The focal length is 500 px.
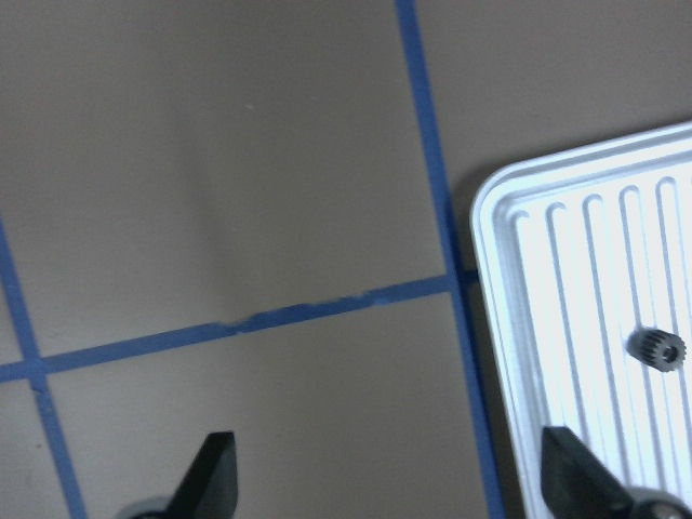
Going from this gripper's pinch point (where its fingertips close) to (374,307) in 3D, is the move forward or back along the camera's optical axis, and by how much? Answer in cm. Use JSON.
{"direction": "forward", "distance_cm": 12.2}

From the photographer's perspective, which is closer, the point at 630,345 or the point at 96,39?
the point at 96,39

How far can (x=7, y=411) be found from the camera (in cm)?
28.4

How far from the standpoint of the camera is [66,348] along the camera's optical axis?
280 mm

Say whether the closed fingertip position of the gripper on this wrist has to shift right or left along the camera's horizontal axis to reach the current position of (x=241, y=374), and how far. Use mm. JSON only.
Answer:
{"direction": "left", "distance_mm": 74}

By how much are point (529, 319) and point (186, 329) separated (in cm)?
19.2

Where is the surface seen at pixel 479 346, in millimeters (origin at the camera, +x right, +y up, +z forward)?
(73, -52, 287)

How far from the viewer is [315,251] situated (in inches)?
10.88

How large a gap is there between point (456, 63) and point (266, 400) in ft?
0.702

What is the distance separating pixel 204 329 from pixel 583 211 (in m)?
0.219

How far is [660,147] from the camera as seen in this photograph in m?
0.268

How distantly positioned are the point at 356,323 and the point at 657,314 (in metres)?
0.171

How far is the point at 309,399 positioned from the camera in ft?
0.943

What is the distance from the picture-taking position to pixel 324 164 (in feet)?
0.887

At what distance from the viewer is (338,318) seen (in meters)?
0.282

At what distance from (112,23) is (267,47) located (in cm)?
8.0

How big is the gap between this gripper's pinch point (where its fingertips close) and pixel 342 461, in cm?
14.7

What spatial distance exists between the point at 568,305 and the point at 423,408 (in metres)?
0.101

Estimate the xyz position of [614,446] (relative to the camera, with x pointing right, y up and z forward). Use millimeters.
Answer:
(153, -111, 291)

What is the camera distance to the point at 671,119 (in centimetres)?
27.0

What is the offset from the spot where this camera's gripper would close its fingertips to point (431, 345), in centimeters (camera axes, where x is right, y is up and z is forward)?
(3.4, 0.9, 12.5)

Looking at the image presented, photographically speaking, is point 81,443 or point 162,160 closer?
point 162,160

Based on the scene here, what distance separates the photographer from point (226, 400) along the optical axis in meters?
0.286

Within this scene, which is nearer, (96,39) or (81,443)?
(96,39)

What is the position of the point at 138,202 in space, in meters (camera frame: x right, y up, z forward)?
(-0.115, 0.029, 0.270)
